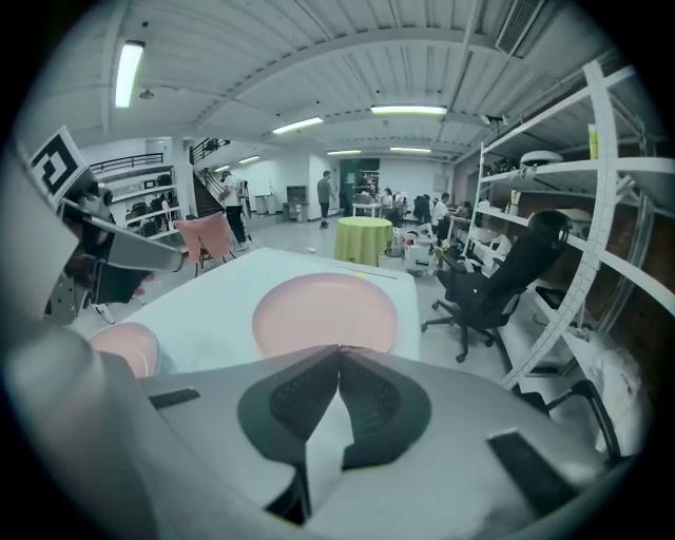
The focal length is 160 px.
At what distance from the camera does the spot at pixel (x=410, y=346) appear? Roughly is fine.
23 centimetres
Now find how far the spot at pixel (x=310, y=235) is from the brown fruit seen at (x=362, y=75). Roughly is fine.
This photo doesn't show any brown fruit.
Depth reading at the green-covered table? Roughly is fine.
153 centimetres
